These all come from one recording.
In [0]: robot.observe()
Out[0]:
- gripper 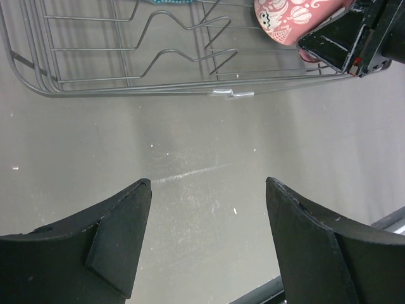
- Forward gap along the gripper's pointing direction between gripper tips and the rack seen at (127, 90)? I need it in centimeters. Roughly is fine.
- Something like 15 cm.
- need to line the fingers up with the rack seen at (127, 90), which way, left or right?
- That's left.
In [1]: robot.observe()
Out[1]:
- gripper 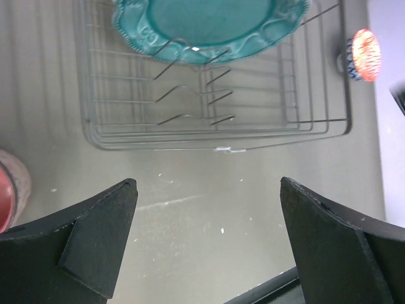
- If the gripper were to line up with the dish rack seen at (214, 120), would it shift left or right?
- Should be right.
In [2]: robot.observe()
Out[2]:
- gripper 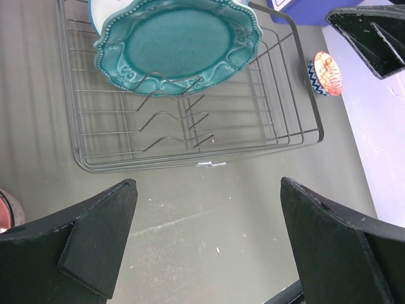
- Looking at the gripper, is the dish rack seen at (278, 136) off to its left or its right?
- For the dish rack seen at (278, 136), it's right.
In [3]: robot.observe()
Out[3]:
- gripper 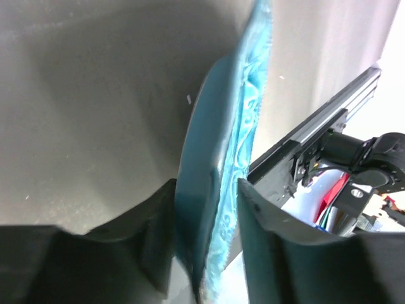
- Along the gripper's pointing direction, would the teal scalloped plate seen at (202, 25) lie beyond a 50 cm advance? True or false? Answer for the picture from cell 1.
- False.
